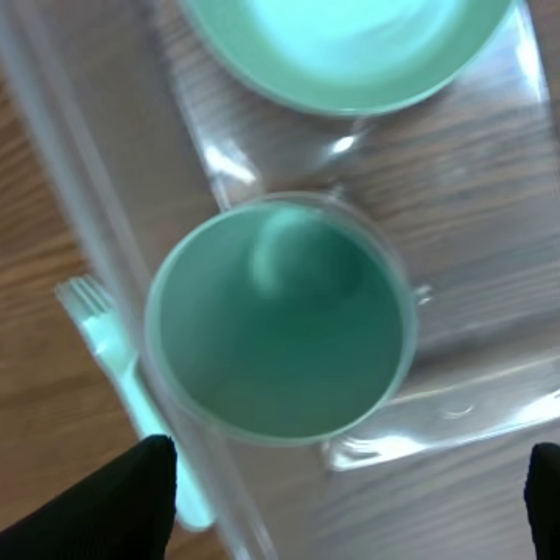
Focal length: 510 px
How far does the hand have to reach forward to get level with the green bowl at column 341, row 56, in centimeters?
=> 15.6 cm ahead.
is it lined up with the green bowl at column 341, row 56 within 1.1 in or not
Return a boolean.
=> False
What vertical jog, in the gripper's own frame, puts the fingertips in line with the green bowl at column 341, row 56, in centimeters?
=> Go 6.4 cm up.
